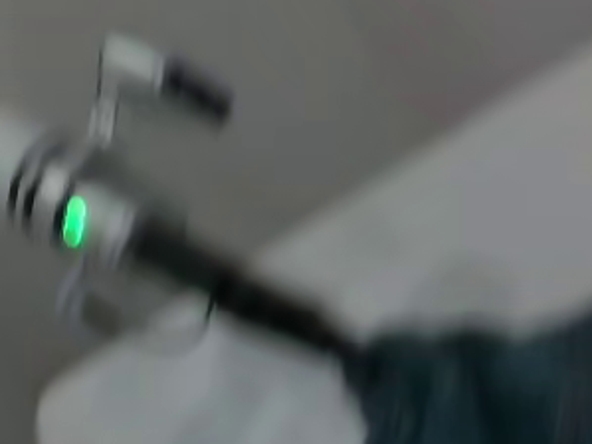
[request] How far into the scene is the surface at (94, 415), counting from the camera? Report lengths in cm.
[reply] 89.3 cm
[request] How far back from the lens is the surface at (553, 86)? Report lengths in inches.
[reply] 37.7 in
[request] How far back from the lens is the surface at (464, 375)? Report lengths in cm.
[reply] 67.3 cm
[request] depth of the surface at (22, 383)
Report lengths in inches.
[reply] 64.3 in
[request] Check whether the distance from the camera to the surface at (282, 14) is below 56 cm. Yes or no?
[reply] no
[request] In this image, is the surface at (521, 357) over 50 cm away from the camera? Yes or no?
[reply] yes
